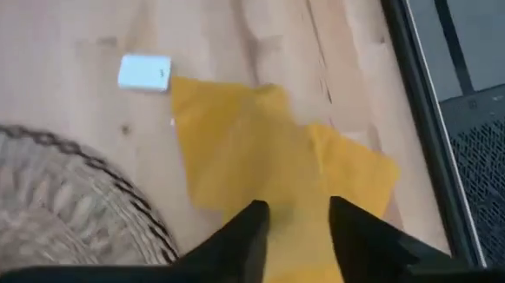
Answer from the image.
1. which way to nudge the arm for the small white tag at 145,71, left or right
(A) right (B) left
(B) left
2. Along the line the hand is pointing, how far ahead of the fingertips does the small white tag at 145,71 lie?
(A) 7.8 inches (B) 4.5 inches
(A) 7.8 inches
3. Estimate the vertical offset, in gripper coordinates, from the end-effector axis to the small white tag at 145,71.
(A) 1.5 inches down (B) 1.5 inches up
(B) 1.5 inches up
